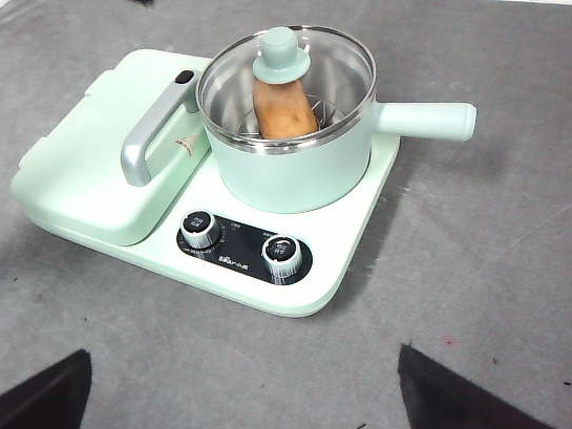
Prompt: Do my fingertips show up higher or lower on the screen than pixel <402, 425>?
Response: higher

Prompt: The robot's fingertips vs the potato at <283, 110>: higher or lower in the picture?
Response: lower

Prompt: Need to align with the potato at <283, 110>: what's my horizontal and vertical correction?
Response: 34 millimeters right, then 37 millimeters up

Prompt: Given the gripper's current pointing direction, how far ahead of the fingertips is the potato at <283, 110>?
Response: 320 millimeters

